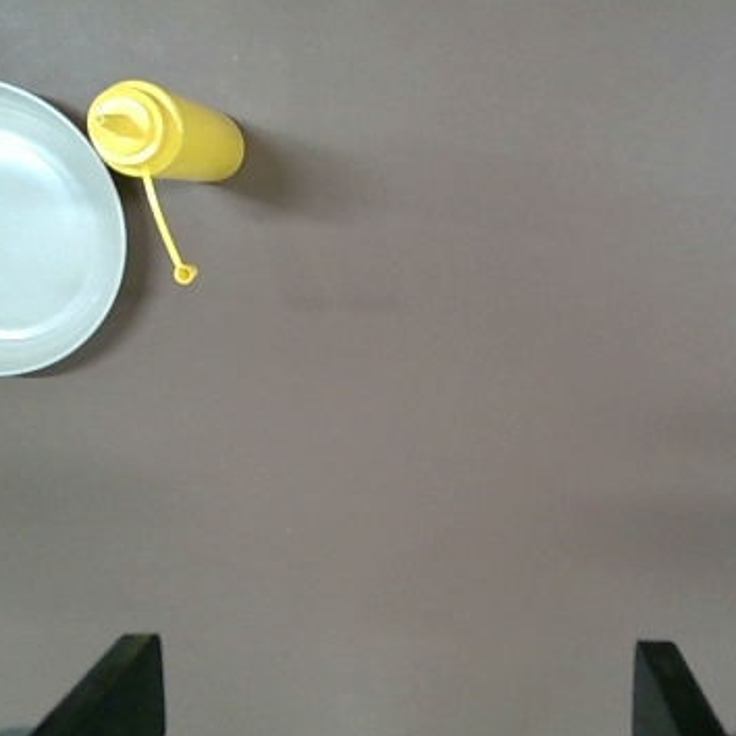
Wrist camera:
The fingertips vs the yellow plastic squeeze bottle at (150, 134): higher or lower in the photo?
In the photo, the fingertips appear lower than the yellow plastic squeeze bottle at (150, 134).
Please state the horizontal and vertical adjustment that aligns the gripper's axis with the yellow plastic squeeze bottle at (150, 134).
It's 142 mm left and 147 mm up in the gripper's frame.
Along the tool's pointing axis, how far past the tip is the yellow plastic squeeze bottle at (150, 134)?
Looks like 260 mm.
